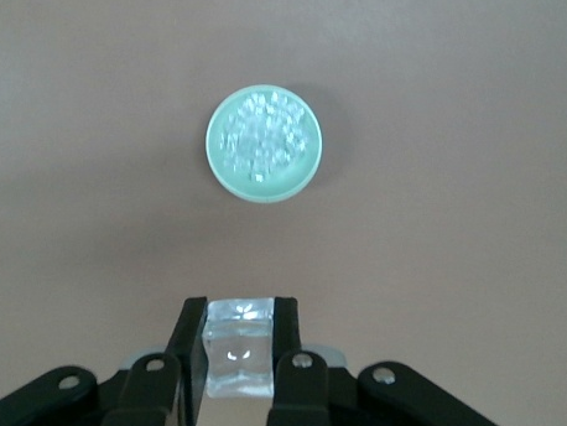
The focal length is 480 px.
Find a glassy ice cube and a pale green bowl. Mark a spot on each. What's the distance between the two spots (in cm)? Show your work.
Glassy ice cube: at (237, 333), depth: about 14.5 cm
Pale green bowl: at (281, 185), depth: about 58.7 cm
Gap across the image: about 2.6 cm
Depth gap = 58.7 - 14.5 = 44.2 cm
Straight-line distance = sqrt(gap across the image^2 + depth gap^2) = sqrt(2.6^2 + 44.2^2) = 44.3 cm
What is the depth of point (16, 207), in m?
0.634
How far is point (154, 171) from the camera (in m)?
0.620
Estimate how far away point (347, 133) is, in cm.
60.4
